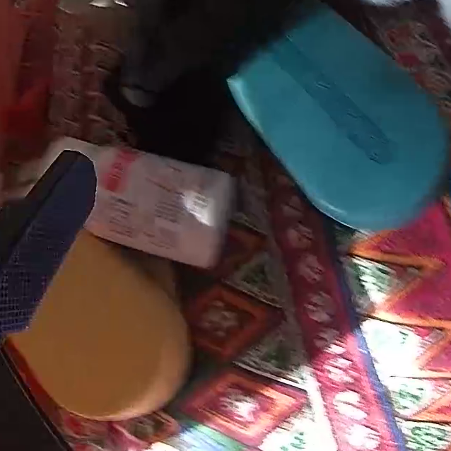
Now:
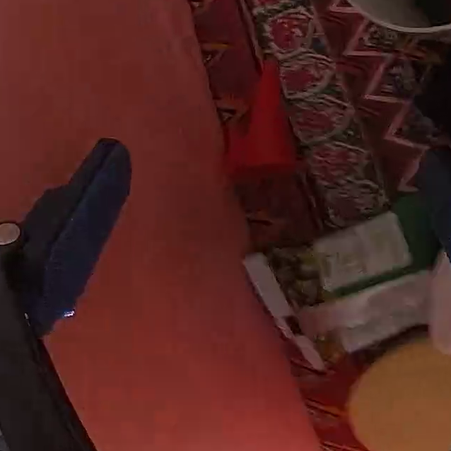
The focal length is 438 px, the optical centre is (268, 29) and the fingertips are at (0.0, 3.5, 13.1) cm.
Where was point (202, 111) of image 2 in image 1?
[6, 92]
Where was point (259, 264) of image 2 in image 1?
out of view
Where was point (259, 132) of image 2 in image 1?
[28, 106]
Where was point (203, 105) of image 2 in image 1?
[8, 89]
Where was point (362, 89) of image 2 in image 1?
[86, 88]
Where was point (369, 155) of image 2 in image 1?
[78, 127]
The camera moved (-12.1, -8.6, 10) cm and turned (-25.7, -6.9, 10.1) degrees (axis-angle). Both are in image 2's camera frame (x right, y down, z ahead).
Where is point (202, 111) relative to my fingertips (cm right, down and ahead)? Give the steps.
In image 1: (6, 92)
Lens distortion: too large to triangulate
Estimated depth ≈ 17.8 cm
Right of the camera = (x - centre x) × depth / focal length = (202 - 268) × 17.8 / 438 = -2.7 cm
Down from the camera = (y - centre y) × depth / focal length = (111 - 29) × 17.8 / 438 = 3.3 cm
Offset = (right, down, depth) - fingertips = (-2.7, 3.3, 17.8) - (0.0, 3.5, 13.1) = (-2.7, -0.2, 4.7) cm
Between the fingers? no
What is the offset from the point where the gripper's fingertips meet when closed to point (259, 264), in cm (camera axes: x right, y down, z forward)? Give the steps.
In image 1: out of view, so can't triangulate
Estimated depth ≈ 15.4 cm
Right of the camera ≈ -0.4 cm
Down from the camera ≈ 9.2 cm
Offset = (right, down, depth) - fingertips = (-0.4, 9.2, 15.4) - (0.0, 3.5, 13.1) = (-0.4, 5.7, 2.3) cm
Between the fingers? no
